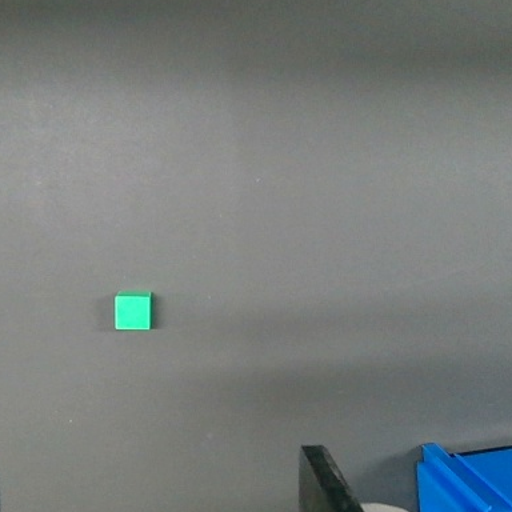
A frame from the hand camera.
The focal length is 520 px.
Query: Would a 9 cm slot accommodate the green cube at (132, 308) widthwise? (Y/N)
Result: Y
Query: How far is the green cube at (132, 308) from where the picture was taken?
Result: Depth: 55.2 cm.
